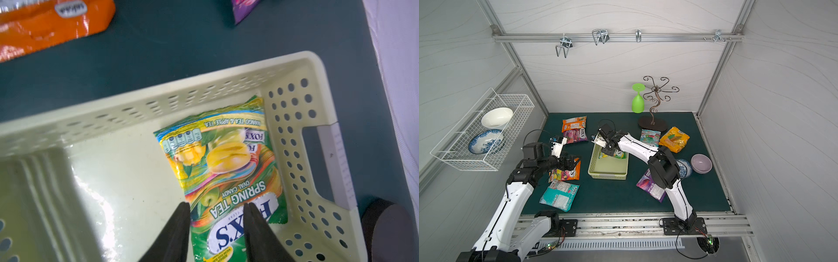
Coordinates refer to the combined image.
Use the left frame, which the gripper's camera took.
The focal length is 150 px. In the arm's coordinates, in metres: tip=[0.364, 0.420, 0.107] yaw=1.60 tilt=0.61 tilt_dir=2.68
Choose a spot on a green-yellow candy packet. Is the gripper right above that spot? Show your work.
Green-yellow candy packet: pixel (222, 159)
Spot straight below the gripper: (196, 182)
Error right in the picture ≈ 0.030 m
Error up in the picture ≈ 0.022 m
Picture right, in the arm's axes = (cos(yaw), sin(yaw)) = (cos(1.60), sin(1.60)) = (-0.029, 1.000)
Picture up, in the arm's axes = (-sin(yaw), cos(yaw)) = (-1.000, -0.029)
Move = error right × picture right + error up × picture up = 0.030 × (-0.029, 1.000) + 0.022 × (-1.000, -0.029) = (-0.023, 0.029) m
Goal = tip + move = (0.364, 0.420) + (-0.023, 0.029) = (0.341, 0.449) m
Length of the move = √((-0.023)² + 0.029²) = 0.037 m
Lined up (within 0.02 m)? 0.037 ≥ 0.02, so no
